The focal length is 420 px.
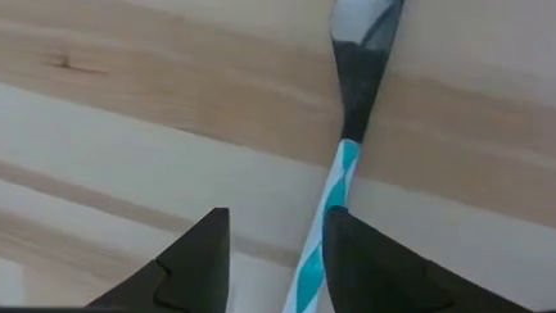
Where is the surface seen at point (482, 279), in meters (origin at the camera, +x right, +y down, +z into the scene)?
(0.073, 0.044, 0.158)

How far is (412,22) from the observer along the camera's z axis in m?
0.126

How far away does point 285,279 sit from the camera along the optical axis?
0.171 meters

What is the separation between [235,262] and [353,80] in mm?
87

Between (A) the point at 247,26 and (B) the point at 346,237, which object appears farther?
(A) the point at 247,26

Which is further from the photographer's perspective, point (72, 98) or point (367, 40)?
point (72, 98)

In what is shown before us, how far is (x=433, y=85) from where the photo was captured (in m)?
0.133

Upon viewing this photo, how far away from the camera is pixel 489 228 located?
15.0 cm

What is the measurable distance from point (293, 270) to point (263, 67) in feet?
0.266

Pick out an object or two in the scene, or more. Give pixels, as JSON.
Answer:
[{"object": "teal-and-white striped handle", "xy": [319, 254]}]

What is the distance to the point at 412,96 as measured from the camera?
0.135m

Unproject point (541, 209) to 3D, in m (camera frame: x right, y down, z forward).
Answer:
(0.085, 0.017, 0.145)

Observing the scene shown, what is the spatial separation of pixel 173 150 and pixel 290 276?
6.8 cm

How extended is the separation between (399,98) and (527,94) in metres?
0.036

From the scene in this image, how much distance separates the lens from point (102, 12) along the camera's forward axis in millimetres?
136

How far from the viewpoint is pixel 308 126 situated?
143mm

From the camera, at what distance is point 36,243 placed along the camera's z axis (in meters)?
0.183

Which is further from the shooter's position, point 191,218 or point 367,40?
point 191,218
